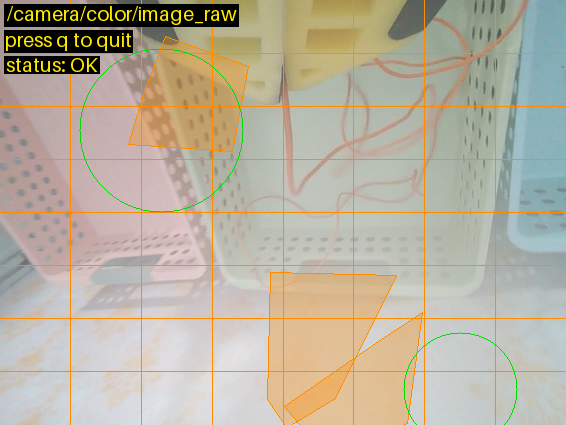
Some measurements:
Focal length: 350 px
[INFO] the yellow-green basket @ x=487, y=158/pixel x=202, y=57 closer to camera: pixel x=202, y=57
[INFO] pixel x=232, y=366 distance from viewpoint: 27.0 cm
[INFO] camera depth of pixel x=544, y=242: 22.5 cm
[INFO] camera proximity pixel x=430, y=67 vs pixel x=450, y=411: pixel x=450, y=411
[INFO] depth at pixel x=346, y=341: 25.9 cm
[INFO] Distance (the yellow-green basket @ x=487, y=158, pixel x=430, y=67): 9.0 cm
